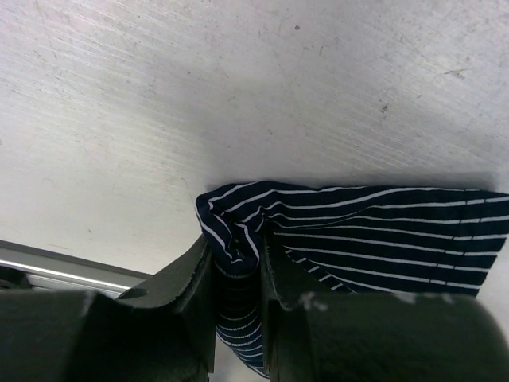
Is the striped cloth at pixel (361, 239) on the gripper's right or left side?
Right
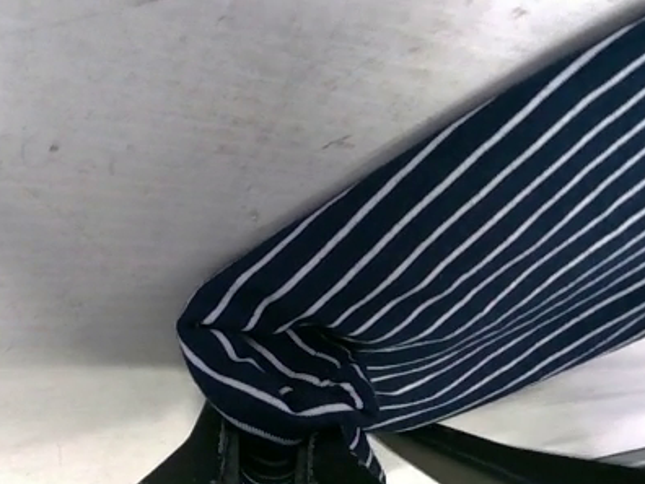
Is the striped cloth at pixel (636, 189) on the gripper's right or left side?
Right
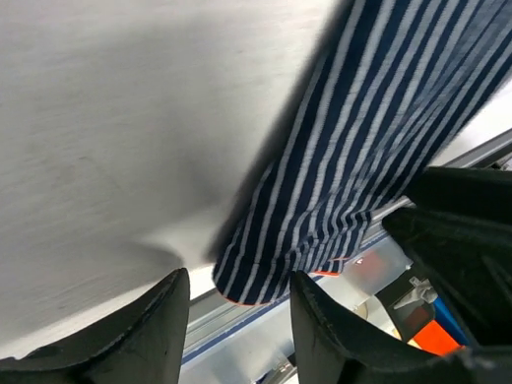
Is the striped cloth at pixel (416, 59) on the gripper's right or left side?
Right
